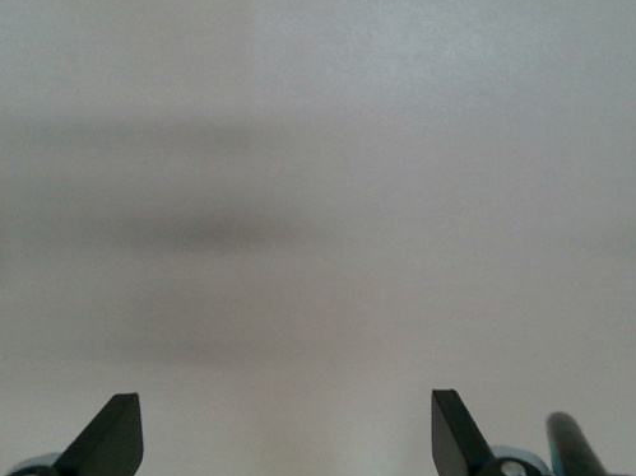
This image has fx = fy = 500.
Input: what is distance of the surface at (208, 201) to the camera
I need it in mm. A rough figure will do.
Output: 527
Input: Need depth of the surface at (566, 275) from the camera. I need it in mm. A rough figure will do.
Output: 555
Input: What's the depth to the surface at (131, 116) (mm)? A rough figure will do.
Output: 498
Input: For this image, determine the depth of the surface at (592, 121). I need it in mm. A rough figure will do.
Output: 500
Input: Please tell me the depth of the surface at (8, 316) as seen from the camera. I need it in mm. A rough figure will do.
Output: 570
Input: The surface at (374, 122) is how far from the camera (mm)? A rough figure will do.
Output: 500
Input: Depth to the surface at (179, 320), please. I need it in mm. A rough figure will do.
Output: 572
